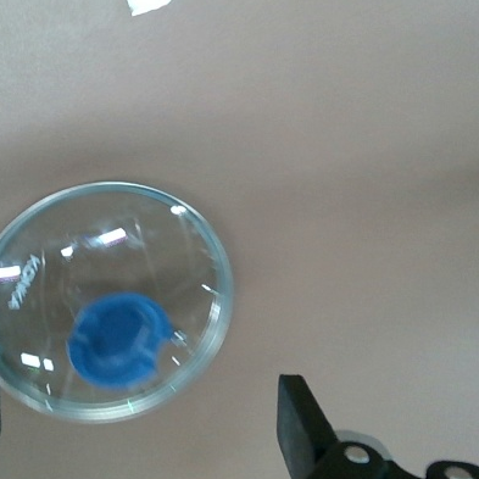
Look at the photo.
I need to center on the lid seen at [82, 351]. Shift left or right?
Left
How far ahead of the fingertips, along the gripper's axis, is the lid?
10 cm
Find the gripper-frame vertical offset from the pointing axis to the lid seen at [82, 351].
Down 3 cm
